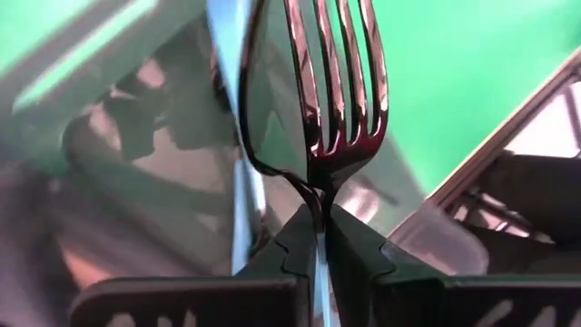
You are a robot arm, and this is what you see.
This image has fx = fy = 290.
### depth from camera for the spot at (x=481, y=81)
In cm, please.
Roughly 21.6 cm from the viewpoint.

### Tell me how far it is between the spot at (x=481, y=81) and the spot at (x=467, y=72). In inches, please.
Around 0.7 in.

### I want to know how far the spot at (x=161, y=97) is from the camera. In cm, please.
Estimated at 14.8 cm.

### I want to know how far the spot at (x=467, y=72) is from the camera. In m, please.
0.209 m, roughly.

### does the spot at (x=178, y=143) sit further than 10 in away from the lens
No

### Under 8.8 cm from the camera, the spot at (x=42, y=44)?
No

